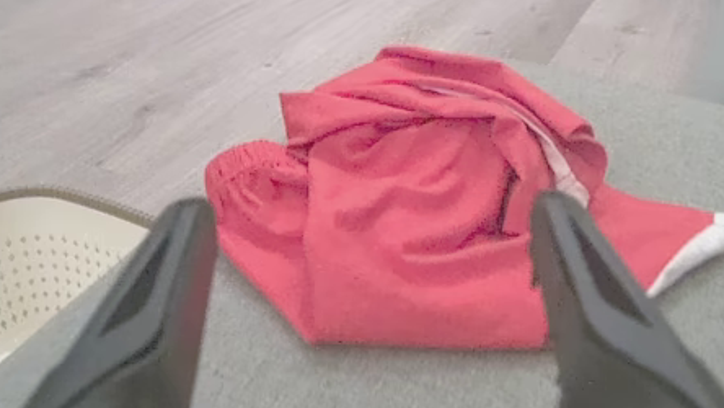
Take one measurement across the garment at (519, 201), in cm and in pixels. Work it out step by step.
Physical size: about 22.5 cm
Edges: (207, 188), (695, 209)
Size in pixels = sqrt((695 - 207)^2 + (209 - 188)^2) = 488 px
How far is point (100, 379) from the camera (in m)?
0.076
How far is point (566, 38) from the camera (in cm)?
159.8
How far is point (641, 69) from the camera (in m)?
1.493
